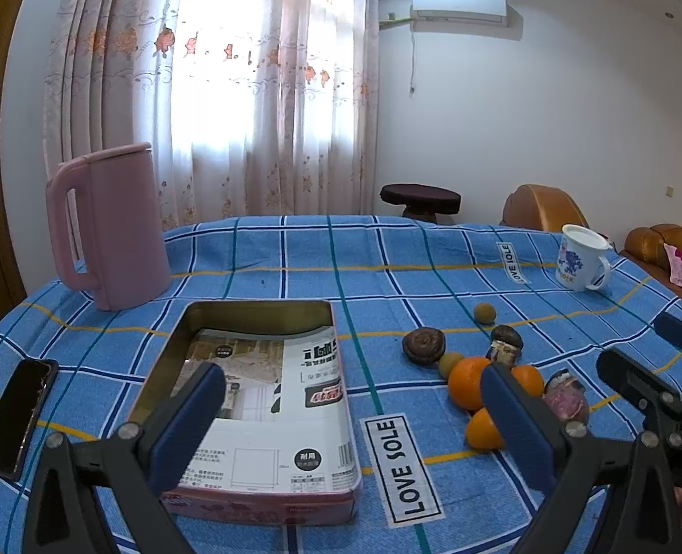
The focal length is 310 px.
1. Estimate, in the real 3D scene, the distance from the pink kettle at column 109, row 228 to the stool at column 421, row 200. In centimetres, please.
199.8 centimeters.
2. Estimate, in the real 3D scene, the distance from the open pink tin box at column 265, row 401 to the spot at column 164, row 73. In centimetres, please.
110.8 centimeters.
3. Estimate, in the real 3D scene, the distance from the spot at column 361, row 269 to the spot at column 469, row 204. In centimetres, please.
228.0 centimeters.
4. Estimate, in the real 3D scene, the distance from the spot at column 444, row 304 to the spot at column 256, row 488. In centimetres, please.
31.1 centimeters.
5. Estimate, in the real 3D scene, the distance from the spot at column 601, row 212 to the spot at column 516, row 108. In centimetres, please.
114.6 centimeters.
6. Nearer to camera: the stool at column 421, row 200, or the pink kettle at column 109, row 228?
The pink kettle.
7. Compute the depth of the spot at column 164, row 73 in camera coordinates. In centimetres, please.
75.5 centimeters.
